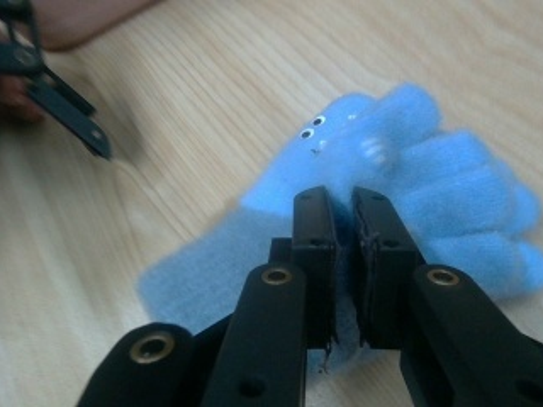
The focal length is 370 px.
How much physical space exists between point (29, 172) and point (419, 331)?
0.654 feet

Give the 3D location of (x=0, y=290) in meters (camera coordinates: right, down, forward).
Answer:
(-0.117, 0.038, 0.169)

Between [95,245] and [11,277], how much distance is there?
4.0 cm

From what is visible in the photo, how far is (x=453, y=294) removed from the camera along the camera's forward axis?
2.53 inches

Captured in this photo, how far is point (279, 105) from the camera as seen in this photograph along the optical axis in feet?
0.590

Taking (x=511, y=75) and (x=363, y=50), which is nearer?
(x=511, y=75)

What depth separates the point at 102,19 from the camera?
22.1 centimetres

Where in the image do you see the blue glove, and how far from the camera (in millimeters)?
[418, 204], 104 millimeters

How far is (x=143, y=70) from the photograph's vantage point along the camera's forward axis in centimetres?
20.8

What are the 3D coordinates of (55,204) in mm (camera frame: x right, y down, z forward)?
(-102, 0, 182)

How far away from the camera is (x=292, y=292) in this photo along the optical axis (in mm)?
68

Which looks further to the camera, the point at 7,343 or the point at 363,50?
the point at 363,50

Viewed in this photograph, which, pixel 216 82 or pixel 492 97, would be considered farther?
pixel 216 82

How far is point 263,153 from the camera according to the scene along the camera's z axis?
17.0cm

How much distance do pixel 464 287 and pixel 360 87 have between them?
131 mm

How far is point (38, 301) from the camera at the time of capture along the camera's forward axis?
0.163 meters

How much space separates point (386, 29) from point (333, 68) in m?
0.037

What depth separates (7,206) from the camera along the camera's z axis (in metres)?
0.188
